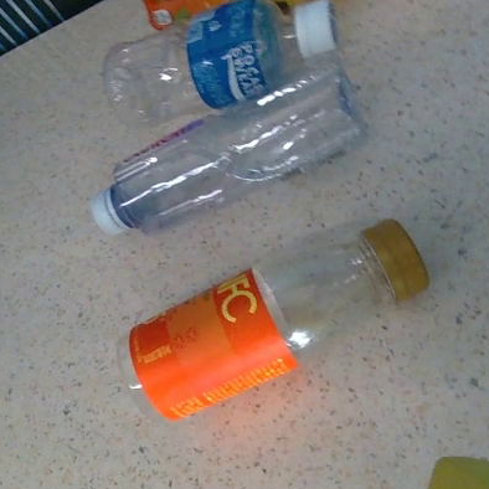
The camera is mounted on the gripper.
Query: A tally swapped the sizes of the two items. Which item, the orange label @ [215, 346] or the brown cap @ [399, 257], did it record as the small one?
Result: The orange label.
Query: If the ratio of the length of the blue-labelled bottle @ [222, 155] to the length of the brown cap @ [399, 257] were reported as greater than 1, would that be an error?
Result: No.
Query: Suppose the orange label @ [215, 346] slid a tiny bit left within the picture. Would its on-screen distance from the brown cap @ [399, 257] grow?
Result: Yes.
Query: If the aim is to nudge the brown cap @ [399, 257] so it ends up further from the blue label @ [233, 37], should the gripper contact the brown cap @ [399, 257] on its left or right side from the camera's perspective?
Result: Left.
